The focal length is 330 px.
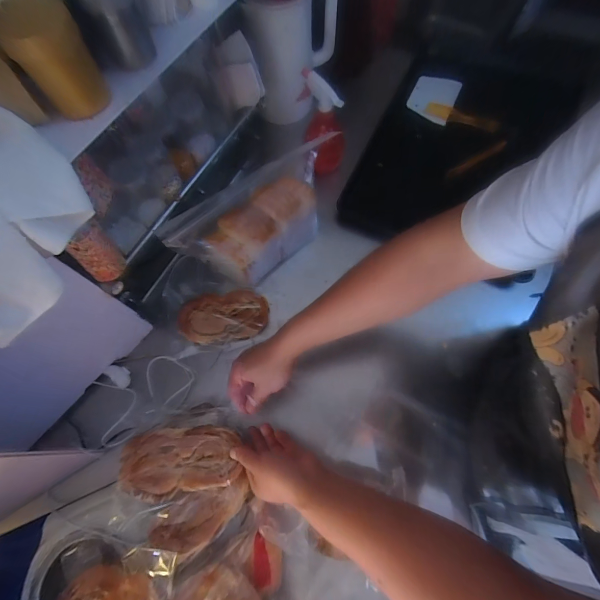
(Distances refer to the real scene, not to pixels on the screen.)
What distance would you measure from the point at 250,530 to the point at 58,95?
1.848 feet

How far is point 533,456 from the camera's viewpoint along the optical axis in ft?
1.146

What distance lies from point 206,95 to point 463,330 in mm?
647

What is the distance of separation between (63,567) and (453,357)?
2.204 feet

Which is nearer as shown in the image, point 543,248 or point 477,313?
point 543,248

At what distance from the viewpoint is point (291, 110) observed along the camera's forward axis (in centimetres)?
92.3

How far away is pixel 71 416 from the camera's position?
0.558m

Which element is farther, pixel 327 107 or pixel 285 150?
pixel 285 150

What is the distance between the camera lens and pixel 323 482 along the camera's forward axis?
0.392 meters

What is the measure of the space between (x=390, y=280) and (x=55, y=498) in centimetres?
64.5

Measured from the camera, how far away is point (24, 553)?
480 millimetres

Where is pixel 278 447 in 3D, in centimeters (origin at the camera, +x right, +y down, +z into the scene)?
(-3.3, 21.9, 49.0)

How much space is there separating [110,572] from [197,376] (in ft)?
0.917

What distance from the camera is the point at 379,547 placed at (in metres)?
0.333

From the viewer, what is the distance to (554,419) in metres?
0.317

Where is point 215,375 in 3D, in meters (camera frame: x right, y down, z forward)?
(-0.158, 0.138, 0.597)

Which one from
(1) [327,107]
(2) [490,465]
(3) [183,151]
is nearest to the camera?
(2) [490,465]

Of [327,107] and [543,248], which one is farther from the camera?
[327,107]

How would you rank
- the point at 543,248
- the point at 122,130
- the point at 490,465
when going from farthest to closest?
1. the point at 122,130
2. the point at 490,465
3. the point at 543,248

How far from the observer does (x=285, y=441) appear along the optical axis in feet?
1.632

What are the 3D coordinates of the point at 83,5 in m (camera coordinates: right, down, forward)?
(-0.203, -0.276, 0.292)

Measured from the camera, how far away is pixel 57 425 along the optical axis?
54.8 centimetres

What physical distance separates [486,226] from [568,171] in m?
0.077
